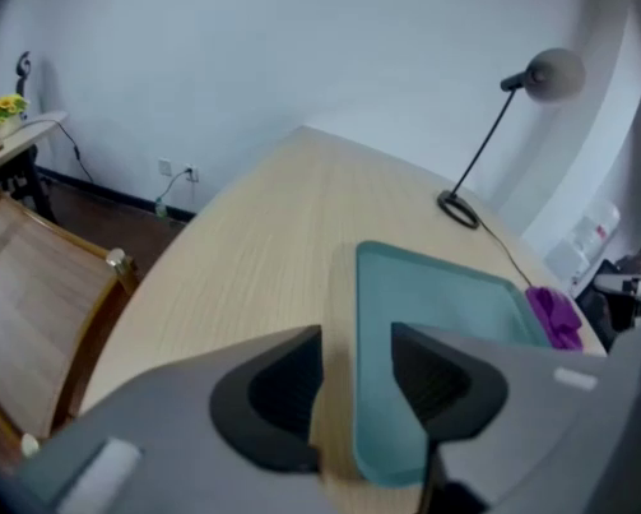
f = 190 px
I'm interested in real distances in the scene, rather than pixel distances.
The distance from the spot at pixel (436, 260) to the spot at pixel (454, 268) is 0.042 m.
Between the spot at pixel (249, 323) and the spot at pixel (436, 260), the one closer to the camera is the spot at pixel (249, 323).
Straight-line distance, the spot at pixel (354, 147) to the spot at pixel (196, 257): 0.677 m.
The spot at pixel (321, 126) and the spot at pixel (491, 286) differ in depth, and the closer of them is the spot at pixel (491, 286).
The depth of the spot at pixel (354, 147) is 0.646 m.
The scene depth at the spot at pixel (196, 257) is 0.172 m.
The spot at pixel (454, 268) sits 0.274 m from the camera.
